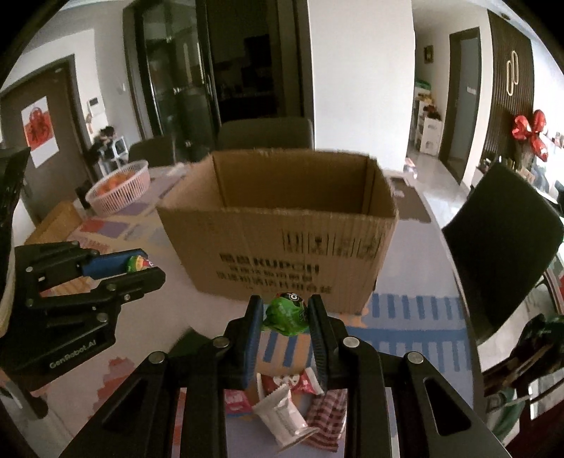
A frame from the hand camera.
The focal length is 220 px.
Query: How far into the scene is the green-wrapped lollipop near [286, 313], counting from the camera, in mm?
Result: Depth: 109 mm.
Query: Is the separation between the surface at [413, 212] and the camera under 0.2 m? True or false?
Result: False.
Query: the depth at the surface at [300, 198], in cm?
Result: The camera is 31.7 cm from the surface at [300, 198].
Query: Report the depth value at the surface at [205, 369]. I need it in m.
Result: The depth is 0.061 m.
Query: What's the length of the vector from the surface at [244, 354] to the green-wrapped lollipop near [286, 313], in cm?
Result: Roughly 4.2 cm in a straight line.
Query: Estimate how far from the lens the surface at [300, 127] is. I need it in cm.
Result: 67.5 cm or so.
